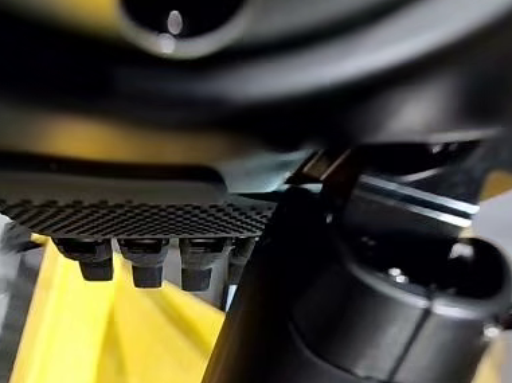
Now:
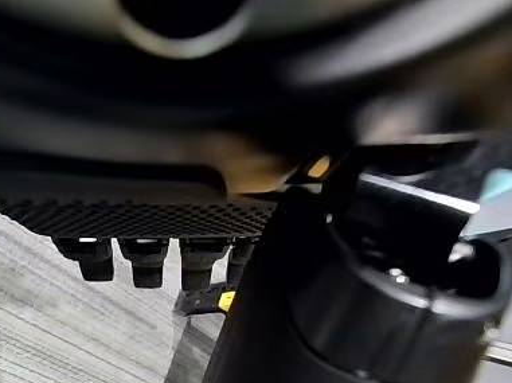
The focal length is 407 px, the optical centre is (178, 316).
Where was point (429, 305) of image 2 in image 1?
on the gripper
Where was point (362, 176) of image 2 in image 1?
on the gripper
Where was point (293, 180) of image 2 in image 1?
on the gripper
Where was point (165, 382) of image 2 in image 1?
[3, 329]
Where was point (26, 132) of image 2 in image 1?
on the gripper
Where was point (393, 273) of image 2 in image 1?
on the gripper
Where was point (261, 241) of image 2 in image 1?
on the gripper
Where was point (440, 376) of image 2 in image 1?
on the gripper
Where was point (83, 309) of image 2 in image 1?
out of view
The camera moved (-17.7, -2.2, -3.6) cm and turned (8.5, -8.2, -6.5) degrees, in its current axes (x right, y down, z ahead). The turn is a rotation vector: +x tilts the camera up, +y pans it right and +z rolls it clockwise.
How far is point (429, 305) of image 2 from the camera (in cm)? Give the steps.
In image 1: it moves with the camera, so can't triangulate
Depth ≈ 5.4 cm
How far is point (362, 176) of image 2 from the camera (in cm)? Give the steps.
In image 1: it moves with the camera, so can't triangulate
Depth ≈ 6.0 cm
